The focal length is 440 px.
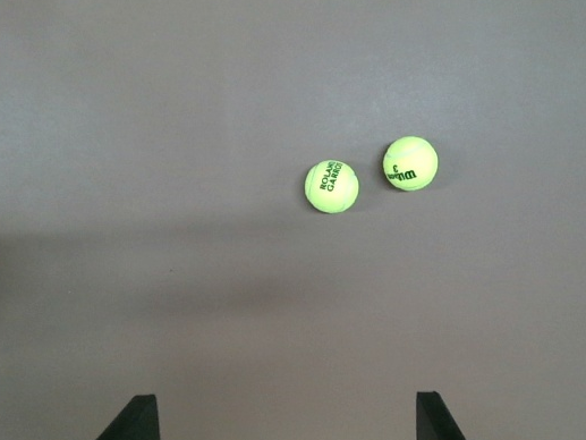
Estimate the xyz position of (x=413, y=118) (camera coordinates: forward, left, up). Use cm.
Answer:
(58.0, -16.0, 13.4)

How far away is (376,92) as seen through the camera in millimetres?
579

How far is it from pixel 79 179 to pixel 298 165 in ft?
1.00

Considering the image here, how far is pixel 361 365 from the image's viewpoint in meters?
0.64

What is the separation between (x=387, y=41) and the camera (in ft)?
1.86

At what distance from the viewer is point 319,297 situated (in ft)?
2.05

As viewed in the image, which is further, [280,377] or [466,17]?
[280,377]

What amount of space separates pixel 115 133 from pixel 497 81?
51.3cm

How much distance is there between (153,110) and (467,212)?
1.468 ft

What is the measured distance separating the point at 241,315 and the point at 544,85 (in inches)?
20.35

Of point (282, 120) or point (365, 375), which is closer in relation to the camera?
point (282, 120)

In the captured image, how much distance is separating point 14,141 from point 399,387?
0.65m

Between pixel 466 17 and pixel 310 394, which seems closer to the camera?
pixel 466 17

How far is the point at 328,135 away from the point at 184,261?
26.8 centimetres

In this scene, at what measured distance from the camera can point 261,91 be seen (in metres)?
0.59

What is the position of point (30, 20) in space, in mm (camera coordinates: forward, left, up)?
(598, 341, 258)

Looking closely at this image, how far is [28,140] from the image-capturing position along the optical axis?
0.62 metres

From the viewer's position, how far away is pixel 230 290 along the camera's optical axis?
63.2cm

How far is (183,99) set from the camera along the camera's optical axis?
23.54 inches

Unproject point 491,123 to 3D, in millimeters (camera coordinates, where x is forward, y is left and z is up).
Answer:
(573, -264, 129)

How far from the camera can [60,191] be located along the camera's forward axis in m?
0.63
